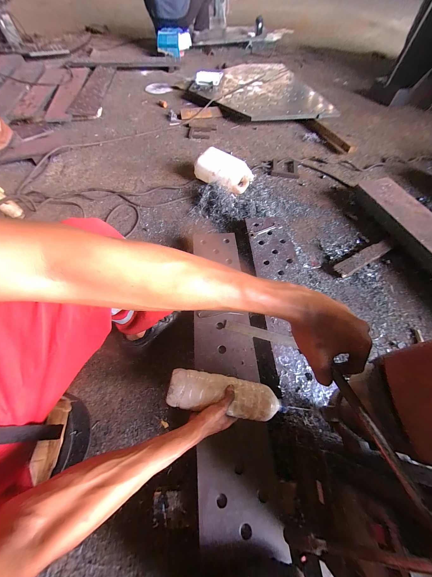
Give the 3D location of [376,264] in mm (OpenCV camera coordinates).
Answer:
(743, -110, 927)

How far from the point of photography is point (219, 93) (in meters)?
1.684

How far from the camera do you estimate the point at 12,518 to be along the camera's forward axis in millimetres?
239

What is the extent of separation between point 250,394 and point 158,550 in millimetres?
446

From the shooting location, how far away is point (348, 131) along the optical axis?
154.2cm

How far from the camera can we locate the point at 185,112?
1.561 m

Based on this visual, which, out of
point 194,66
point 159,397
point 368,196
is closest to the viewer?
point 159,397

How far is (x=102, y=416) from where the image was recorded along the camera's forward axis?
2.035 ft

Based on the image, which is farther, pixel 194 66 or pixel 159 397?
pixel 194 66

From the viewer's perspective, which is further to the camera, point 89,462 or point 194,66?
point 194,66

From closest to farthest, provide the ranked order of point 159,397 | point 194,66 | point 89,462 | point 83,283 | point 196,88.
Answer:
1. point 83,283
2. point 89,462
3. point 159,397
4. point 196,88
5. point 194,66

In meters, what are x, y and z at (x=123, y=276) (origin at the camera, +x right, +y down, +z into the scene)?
(-0.085, -0.011, 0.181)

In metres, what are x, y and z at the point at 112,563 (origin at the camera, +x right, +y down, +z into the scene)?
(-0.251, 0.663, 0.481)

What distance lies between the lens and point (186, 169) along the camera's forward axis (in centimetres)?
123.6

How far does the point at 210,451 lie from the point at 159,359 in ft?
1.040

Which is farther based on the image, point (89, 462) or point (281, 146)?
point (281, 146)

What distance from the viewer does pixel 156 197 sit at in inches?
44.32

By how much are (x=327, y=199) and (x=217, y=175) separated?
64.2cm

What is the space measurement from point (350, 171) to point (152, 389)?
1.617m

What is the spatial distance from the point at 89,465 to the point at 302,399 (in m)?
0.525

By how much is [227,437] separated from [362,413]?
1.383ft

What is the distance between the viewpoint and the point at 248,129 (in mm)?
1468

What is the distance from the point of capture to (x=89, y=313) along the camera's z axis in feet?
1.116
